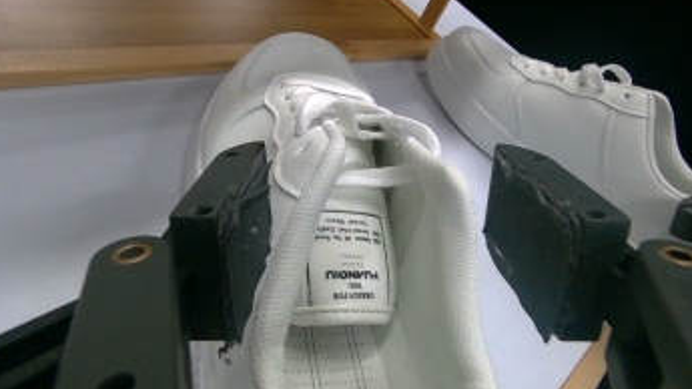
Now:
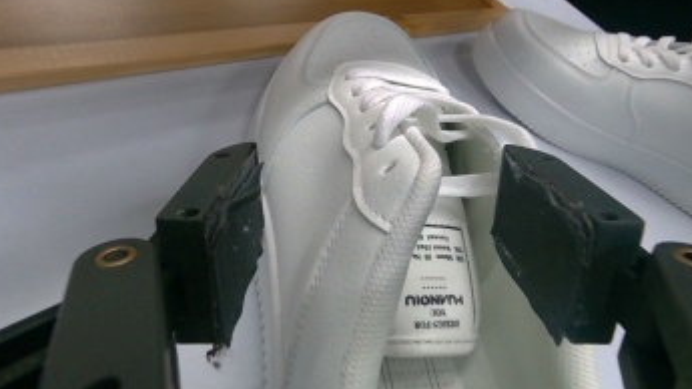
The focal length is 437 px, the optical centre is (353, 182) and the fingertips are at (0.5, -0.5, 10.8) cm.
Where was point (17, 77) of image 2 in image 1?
out of view
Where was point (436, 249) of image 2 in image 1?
[355, 232]
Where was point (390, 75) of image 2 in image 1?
[321, 84]
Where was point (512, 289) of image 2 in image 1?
[420, 265]
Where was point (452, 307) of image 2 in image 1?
[368, 281]
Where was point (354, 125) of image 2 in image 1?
[283, 122]
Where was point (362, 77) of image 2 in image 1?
[295, 85]
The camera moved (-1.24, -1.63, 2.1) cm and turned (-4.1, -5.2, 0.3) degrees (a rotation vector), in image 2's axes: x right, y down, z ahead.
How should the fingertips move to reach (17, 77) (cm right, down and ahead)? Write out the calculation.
In image 1: out of view, so can't triangulate
Depth by eye ~ 20.3 cm
Right of the camera ~ -15.8 cm
Down from the camera ~ -5.0 cm
Offset = (right, down, depth) - fingertips = (-15.8, -5.0, 20.3) - (0.5, -0.5, 10.8) = (-16.3, -4.5, 9.5) cm
Is that point where the fingertips would close? no
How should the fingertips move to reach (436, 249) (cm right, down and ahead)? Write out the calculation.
In image 1: (355, 232)
Lens distortion: small
Without the rotation = (355, 232) rotated by (4.1, 5.2, -0.3) degrees = (395, 201)
Parallax in y = 201 - 249 = -48 px
Pixels from centre = 201 - 182 = 19 px
Depth = (focal length * move down - pixels from centre * move ahead) / parallax = (437 * (-1.63) - 19 * 2.1) / (-48) = (-712.31 - 39.9) / (-48) = -752.21 / (-48) = 15.7 cm
Right of the camera = (x - centre x) * depth / focal length = (436 - 353) * 15.7 / 437 = 3.0 cm
Down from the camera = (y - centre y) * depth / focal length = (249 - 182) * 15.7 / 437 = 2.4 cm
Offset = (right, down, depth) - fingertips = (3.0, 2.4, 15.7) - (0.5, -0.5, 10.8) = (2.5, 2.9, 4.9) cm
Is that point where the fingertips would close? no
